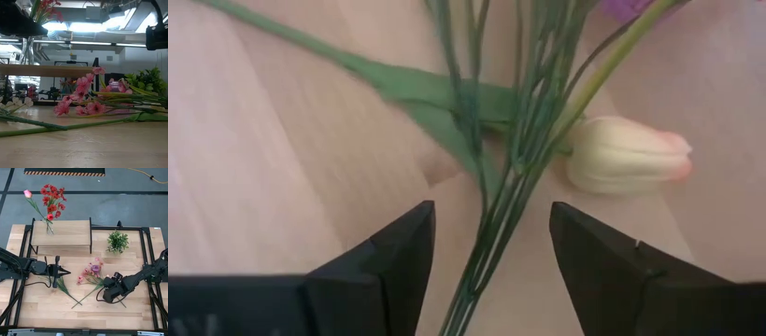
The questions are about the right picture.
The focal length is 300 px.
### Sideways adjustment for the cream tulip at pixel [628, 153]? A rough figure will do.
Right by 5 cm

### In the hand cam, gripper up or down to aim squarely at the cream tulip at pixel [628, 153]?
Up

